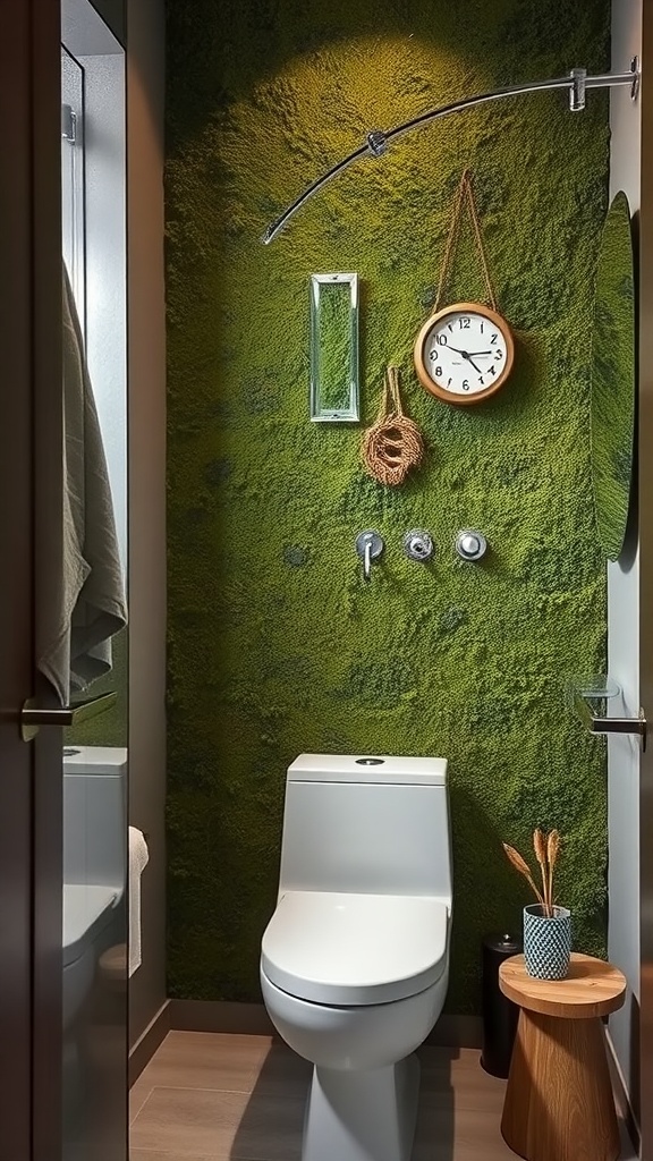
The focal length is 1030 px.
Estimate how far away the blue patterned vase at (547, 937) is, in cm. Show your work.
Opposite edges: (541, 904), (541, 980)
Physical size ≈ 16.3 cm
Size in the image = 980 - 904 = 76 px
Depth = focal length × physical size / size in the image = 1030 × 16.3 / 76 = 220.9 cm
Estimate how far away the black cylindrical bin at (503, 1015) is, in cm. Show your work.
Opposite edges: (501, 934), (499, 1078)
Physical size ≈ 35.2 cm
Size in the image = √((501 - 499)² + (1078 - 934)²) = 144 px
Depth = focal length × physical size / size in the image = 1030 × 35.2 / 144 = 251.8 cm
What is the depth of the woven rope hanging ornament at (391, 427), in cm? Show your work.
Opposite edges: (398, 370), (364, 466)
Physical size ≈ 26.1 cm
Size in the image = √((398 - 364)² + (466 - 370)²) = 102 px
Depth = focal length × physical size / size in the image = 1030 × 26.1 / 102 = 263.6 cm
